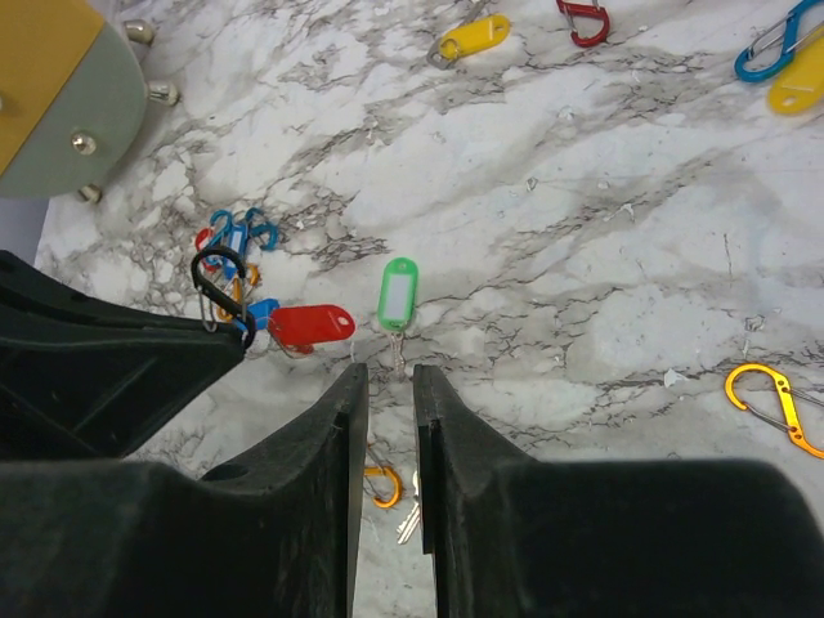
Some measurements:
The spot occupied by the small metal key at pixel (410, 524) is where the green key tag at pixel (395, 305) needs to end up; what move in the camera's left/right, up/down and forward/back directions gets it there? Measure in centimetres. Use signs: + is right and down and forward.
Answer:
(0.9, 12.9, -2.7)
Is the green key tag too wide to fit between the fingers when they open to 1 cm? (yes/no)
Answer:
Yes
